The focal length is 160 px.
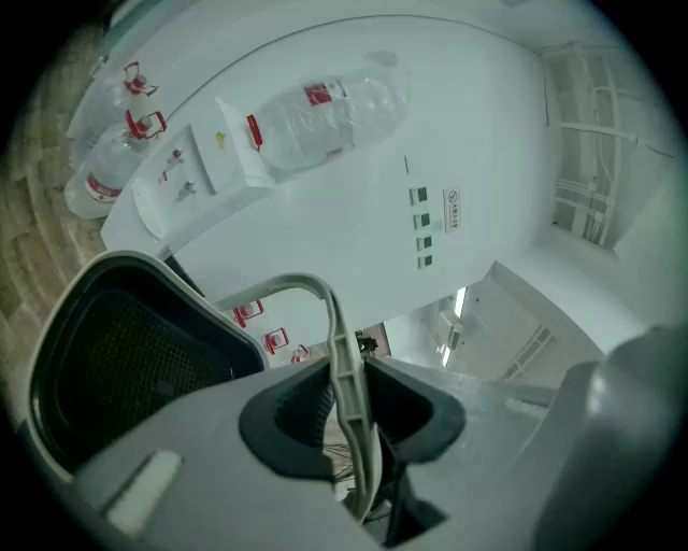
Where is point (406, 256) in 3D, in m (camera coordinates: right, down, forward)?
(0.321, -0.102, 0.847)

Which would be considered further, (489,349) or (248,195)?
(489,349)

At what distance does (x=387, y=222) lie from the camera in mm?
734

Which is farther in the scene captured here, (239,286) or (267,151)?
(239,286)

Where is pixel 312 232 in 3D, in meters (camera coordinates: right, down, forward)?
(-0.160, -0.193, 0.712)

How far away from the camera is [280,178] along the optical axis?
56.5 cm

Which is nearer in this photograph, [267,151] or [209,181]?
[209,181]

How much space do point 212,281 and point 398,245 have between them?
1034 millimetres

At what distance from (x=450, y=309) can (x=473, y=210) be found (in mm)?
3184

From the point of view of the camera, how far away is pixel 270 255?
2.413 feet

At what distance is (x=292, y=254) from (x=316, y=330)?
536mm

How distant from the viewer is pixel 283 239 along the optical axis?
705 millimetres

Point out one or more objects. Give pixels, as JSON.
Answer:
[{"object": "handle", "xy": [345, 371]}, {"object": "container", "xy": [112, 371]}]

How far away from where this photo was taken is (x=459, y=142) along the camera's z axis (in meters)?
0.549

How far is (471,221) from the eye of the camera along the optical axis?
78.3cm

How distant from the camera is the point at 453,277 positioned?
983 millimetres

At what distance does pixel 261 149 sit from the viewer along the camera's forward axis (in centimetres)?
35.8

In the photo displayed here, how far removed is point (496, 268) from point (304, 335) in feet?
4.936
